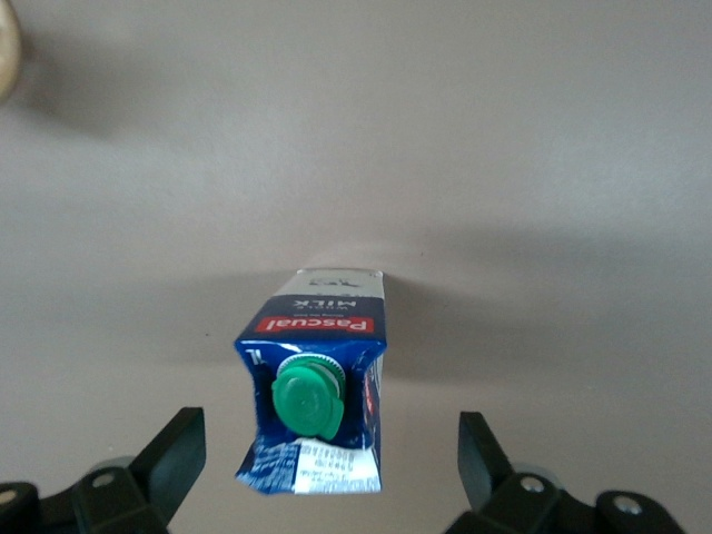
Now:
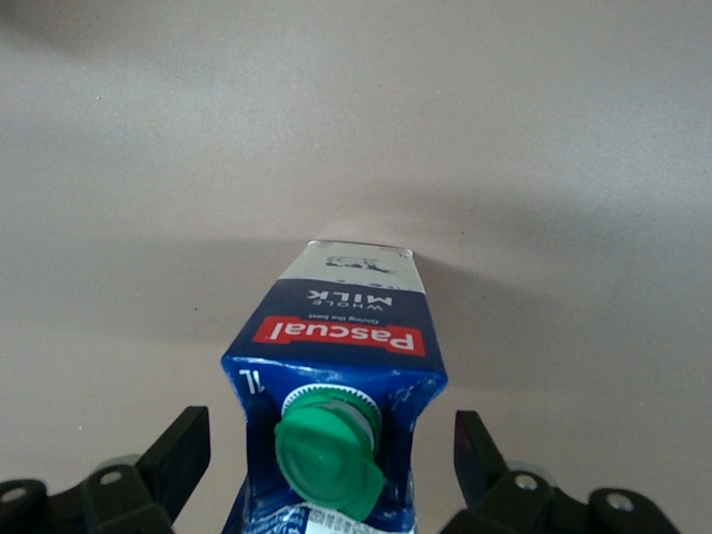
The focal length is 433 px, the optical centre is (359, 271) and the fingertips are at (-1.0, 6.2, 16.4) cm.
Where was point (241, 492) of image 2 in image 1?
[251, 445]
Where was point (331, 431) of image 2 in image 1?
[308, 381]
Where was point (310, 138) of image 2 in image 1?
[293, 188]
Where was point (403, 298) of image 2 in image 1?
[364, 301]
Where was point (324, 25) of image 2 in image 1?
[297, 101]
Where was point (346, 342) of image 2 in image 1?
[319, 327]
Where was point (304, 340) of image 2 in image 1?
[290, 329]
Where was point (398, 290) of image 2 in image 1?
[362, 297]
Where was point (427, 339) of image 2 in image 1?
[377, 323]
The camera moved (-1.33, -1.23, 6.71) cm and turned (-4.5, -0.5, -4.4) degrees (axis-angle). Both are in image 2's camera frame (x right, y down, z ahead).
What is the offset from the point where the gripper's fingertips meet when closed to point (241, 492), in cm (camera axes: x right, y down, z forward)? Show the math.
Same point in image 1: (251, 445)
Lens distortion: small
Without the rotation = (251, 445) rotated by (4.5, 0.5, 4.4) degrees = (246, 398)
Disparity in y = 398 − 492 = -94 px
Pixels from centre = 398 − 271 = 127 px
Depth = (focal length × move down − pixels from centre × move ahead) / disparity = (433 × (-1.23) − 127 × 6.71) / (-94) = (-532.59 − 852.17) / (-94) = -1384.76 / (-94) = 14.7 cm
Right of the camera = (x − centre x) × depth / focal length = (241 − 359) × 14.7 / 433 = -4.0 cm
Down from the camera = (y − centre y) × depth / focal length = (492 − 271) × 14.7 / 433 = 7.5 cm
Offset = (right, down, depth) − fingertips = (-4.0, 7.5, 14.7) − (-1.0, 6.2, 16.4) = (-3.0, 1.3, -1.7) cm
If I closed now, would that point be between the fingertips? maybe
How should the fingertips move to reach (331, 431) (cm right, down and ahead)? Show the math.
Same point in image 1: (308, 381)
Lens distortion: small
Without the rotation = (308, 381) rotated by (4.5, 0.5, 4.4) degrees = (306, 341)
Disparity in y = 341 − 431 = -90 px
Pixels from centre = 341 − 271 = 70 px
Depth = (focal length × move down − pixels from centre × move ahead) / disparity = (433 × (-1.23) − 70 × 6.71) / (-90) = (-532.59 − 469.7) / (-90) = -1002.29 / (-90) = 11.1 cm
Right of the camera = (x − centre x) × depth / focal length = (331 − 359) × 11.1 / 433 = -0.7 cm
Down from the camera = (y − centre y) × depth / focal length = (431 − 271) × 11.1 / 433 = 4.1 cm
Offset = (right, down, depth) − fingertips = (-0.7, 4.1, 11.1) − (-1.0, 6.2, 16.4) = (0.3, -2.1, -5.3) cm
If I closed now, would that point be between the fingertips? no
